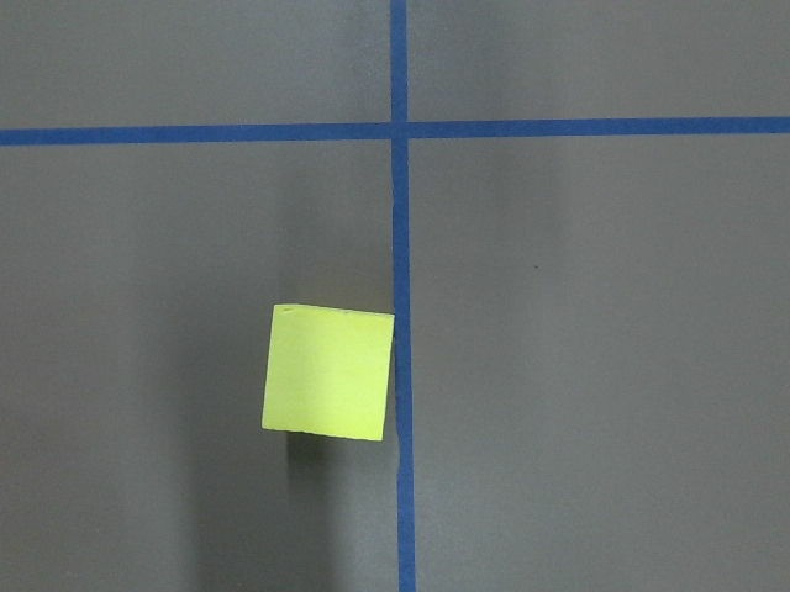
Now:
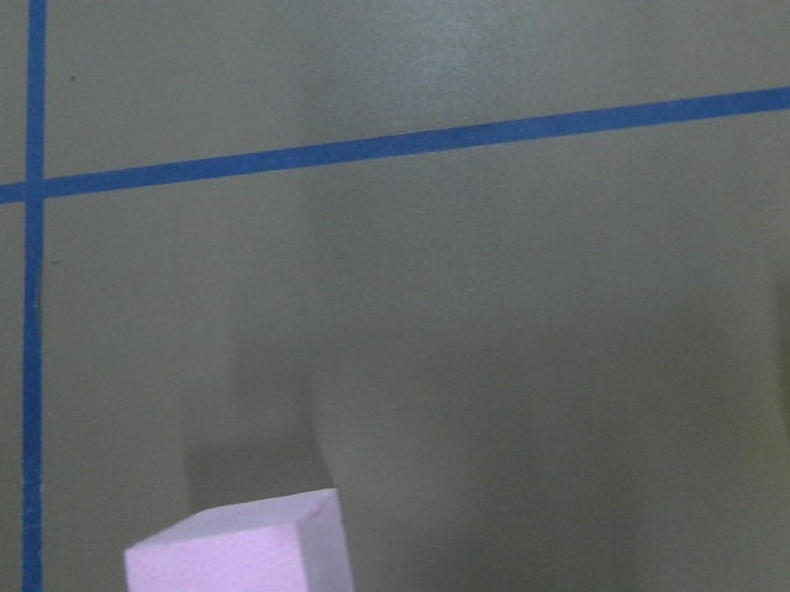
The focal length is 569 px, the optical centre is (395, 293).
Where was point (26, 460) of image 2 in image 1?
out of view
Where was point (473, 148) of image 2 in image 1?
[102, 146]
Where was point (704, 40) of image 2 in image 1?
[277, 80]
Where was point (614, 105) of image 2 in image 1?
[207, 123]
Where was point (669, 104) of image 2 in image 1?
[246, 127]
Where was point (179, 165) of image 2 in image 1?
out of view
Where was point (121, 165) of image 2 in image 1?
out of view
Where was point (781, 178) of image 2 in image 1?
[315, 190]
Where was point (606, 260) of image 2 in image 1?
[189, 239]
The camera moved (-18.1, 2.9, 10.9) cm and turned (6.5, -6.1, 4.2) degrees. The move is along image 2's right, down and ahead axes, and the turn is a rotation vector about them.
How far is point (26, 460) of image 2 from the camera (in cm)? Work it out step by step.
In image 1: out of view, so can't triangulate
Depth by eye ≈ 27.1 cm
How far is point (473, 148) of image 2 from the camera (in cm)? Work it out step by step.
In image 1: (102, 146)
Lens distortion: small
Corrected for the turn = (102, 146) rotated by (-6.5, 6.1, -4.2) degrees = (173, 236)
Disparity in x = 173 − 473 = -300 px
Pixels from centre = 173 − 395 = -222 px
Depth = (focal length × move right − pixels from centre × move ahead) ÷ disparity = (569 × (-18.1) − (-222) × 10.9) ÷ (-300) = (-10298.9 − (-2419.8)) ÷ (-300) = -7879.1 ÷ (-300) = 26.3 cm
